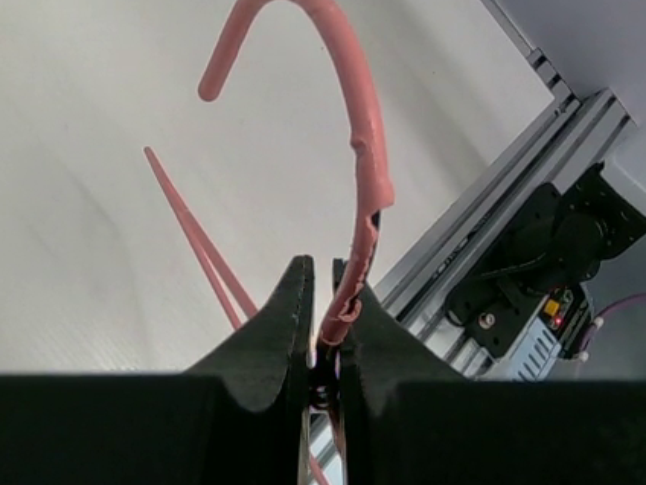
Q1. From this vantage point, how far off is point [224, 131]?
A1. Its depth is about 0.460 m.

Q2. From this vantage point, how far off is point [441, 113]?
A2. Its depth is about 0.577 m.

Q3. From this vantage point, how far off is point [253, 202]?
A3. Its depth is about 0.455 m.

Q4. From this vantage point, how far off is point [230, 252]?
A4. Its depth is about 0.435 m.

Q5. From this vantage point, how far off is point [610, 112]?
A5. Its depth is about 0.714 m.

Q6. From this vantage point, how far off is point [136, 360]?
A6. Its depth is about 0.387 m.

